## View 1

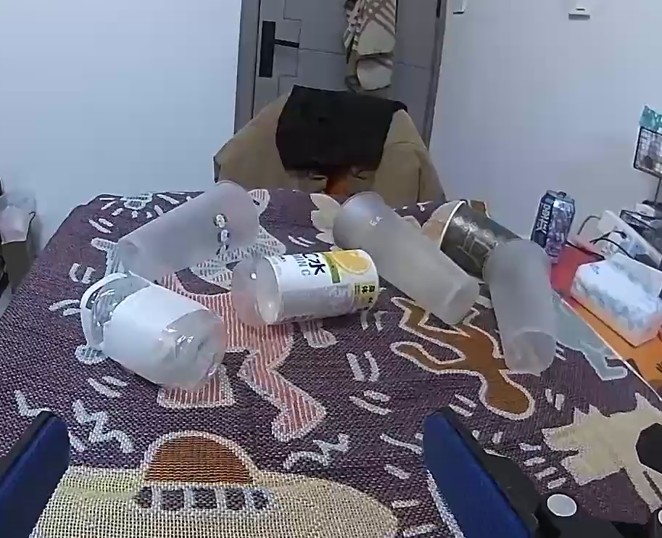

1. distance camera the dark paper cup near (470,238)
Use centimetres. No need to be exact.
The dark paper cup near (470,238) sits about 56 centimetres away.
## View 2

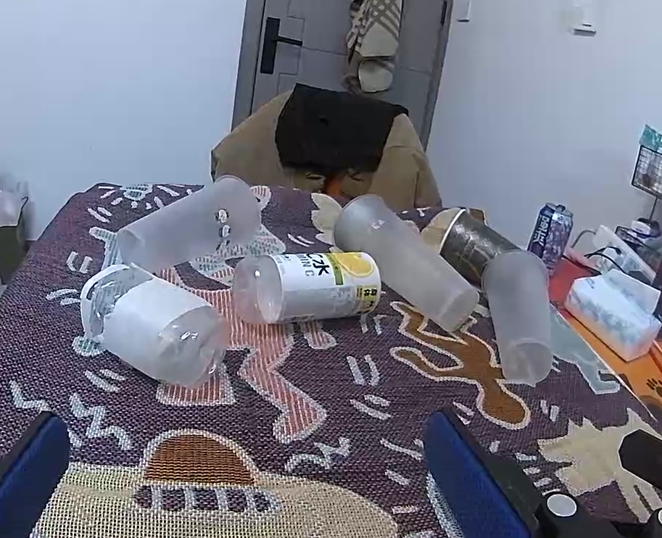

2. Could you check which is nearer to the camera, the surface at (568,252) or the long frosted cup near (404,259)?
That's the long frosted cup near (404,259).
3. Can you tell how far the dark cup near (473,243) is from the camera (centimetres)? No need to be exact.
It's 56 centimetres away.
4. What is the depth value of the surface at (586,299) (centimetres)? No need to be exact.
Maybe 57 centimetres.
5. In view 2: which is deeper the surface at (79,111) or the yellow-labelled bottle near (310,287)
The surface at (79,111) sits farther back.
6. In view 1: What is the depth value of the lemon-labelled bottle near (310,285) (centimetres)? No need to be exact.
Roughly 40 centimetres from the viewpoint.
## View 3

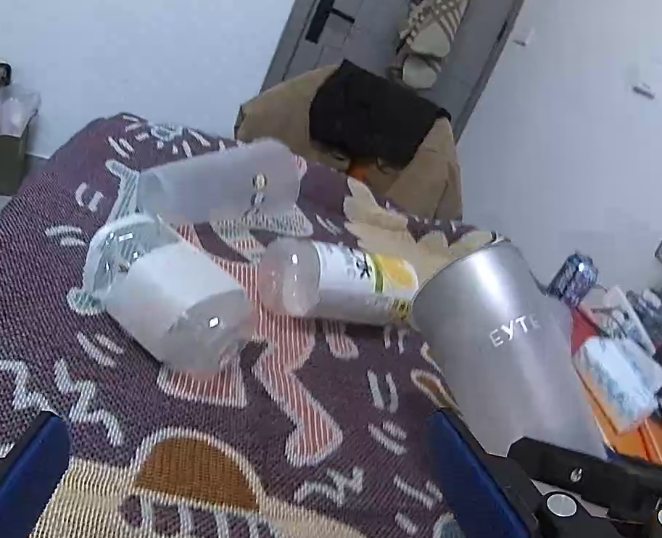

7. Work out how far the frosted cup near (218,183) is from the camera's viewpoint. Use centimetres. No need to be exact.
Looks like 40 centimetres.
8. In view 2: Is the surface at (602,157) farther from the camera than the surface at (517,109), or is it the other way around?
It's the surface at (517,109).
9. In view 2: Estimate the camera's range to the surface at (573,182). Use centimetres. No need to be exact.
Close to 121 centimetres.
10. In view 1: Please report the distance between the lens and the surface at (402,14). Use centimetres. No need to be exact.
It's 171 centimetres away.
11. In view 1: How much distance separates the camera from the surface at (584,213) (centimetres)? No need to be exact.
118 centimetres from the camera.
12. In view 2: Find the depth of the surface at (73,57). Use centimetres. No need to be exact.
Maybe 141 centimetres.
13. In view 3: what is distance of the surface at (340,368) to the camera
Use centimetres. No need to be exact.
I'd say 34 centimetres.
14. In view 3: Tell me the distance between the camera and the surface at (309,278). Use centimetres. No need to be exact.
It's about 34 centimetres away.
